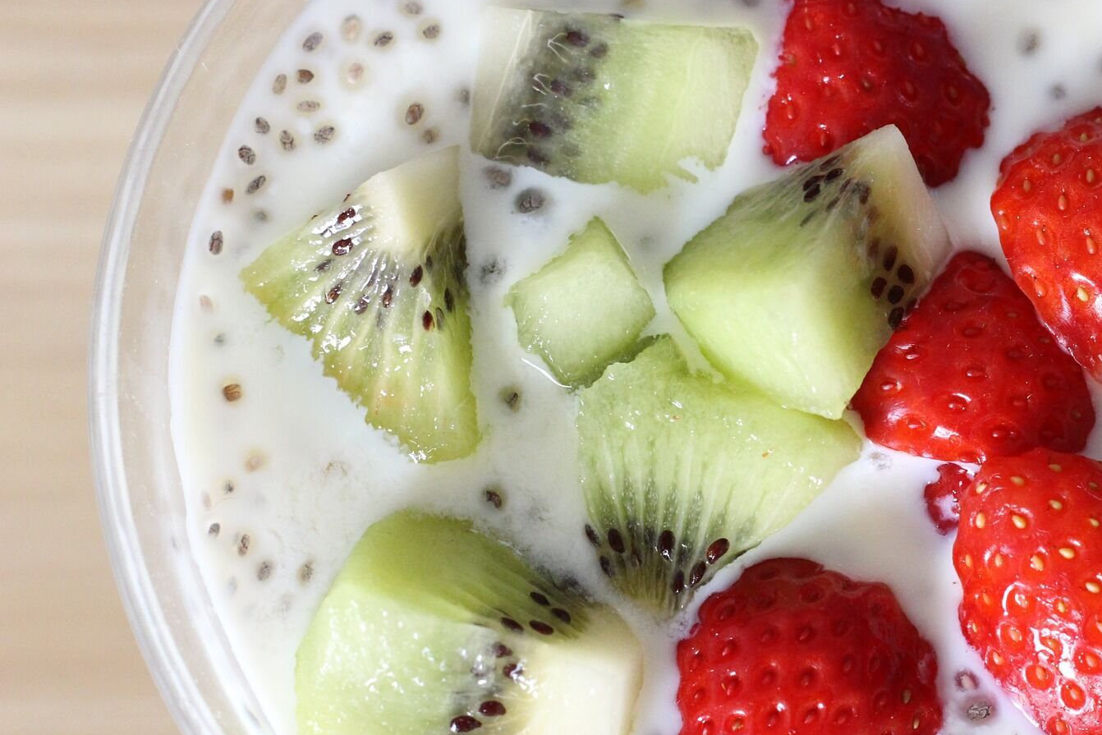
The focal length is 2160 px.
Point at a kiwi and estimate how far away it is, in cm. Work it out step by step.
Pixel: (466, 673)
Endpoints: (314, 622), (630, 727)
Size in the image = √((630 - 314)² + (727 - 622)²) = 333 px
Physical size ≈ 2.6 cm
Depth = focal length × physical size / size in the image = 2160 × 2.6 / 333 = 16.9 cm
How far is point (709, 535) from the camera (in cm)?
17.5
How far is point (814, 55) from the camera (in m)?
0.179
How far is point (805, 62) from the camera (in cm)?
17.9
